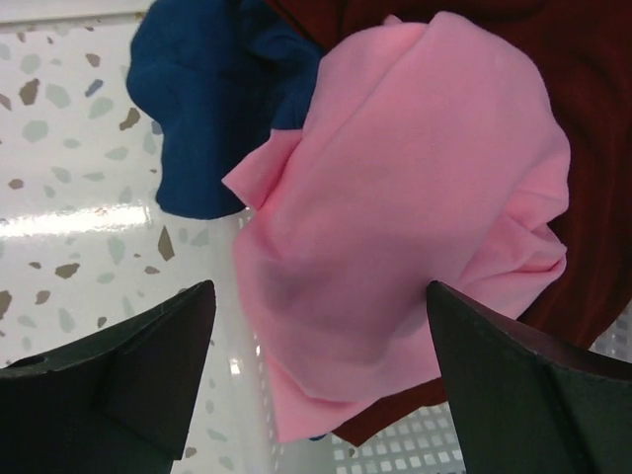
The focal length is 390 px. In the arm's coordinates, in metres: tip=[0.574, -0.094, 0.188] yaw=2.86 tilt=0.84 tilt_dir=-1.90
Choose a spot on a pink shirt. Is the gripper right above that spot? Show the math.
Pink shirt: at (415, 208)
Spot straight below the gripper: (318, 283)
Error right in the image ≈ 0.038 m
Error up in the image ≈ 0.032 m
Image right, in the arm's axes = (cos(yaw), sin(yaw)) = (cos(2.86), sin(2.86)) = (-0.961, 0.278)
Image up, in the arm's axes = (-sin(yaw), cos(yaw)) = (-0.278, -0.961)
Move = error right · image right + error up · image up = 0.038 · (-0.961, 0.278) + 0.032 · (-0.278, -0.961) = (-0.045, -0.020) m
Target = tip + move = (0.574, -0.094) + (-0.045, -0.020) = (0.529, -0.114) m
Length of the move = √((-0.045)² + (-0.020)²) = 0.049 m
Lined up (within 0.02 m)? 0.049 ≥ 0.02, so no
